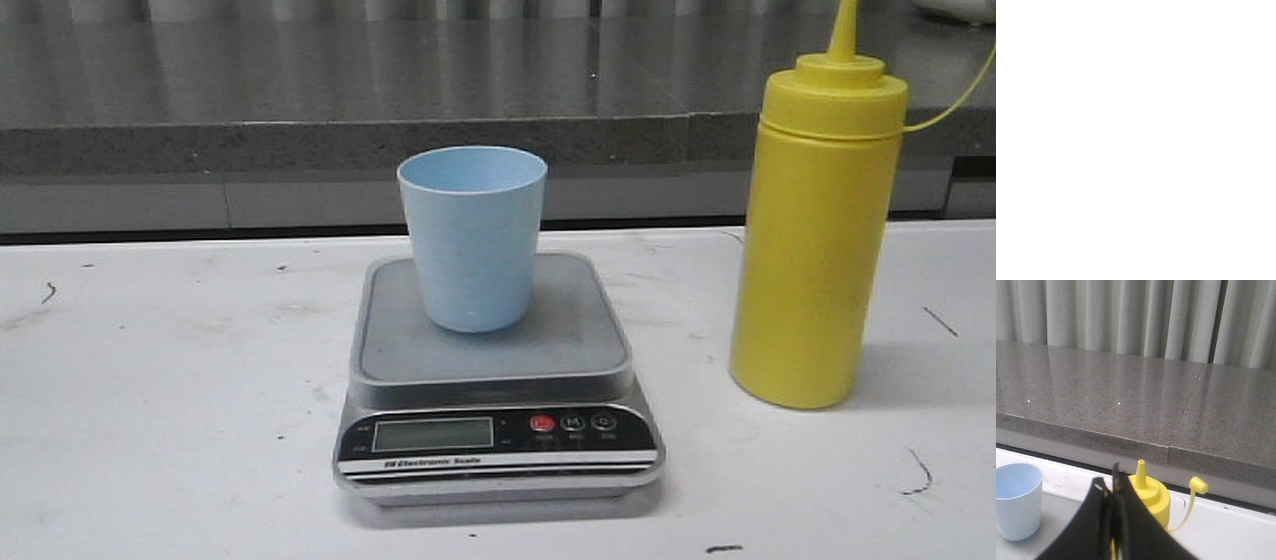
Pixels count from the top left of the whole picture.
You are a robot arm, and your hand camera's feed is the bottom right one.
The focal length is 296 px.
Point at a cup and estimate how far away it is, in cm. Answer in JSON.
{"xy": [1014, 500], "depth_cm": 35.6}
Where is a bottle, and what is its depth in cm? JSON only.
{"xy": [1153, 494], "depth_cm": 28.6}
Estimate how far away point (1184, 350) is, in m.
1.110
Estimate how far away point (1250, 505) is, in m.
0.528
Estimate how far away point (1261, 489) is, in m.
0.504
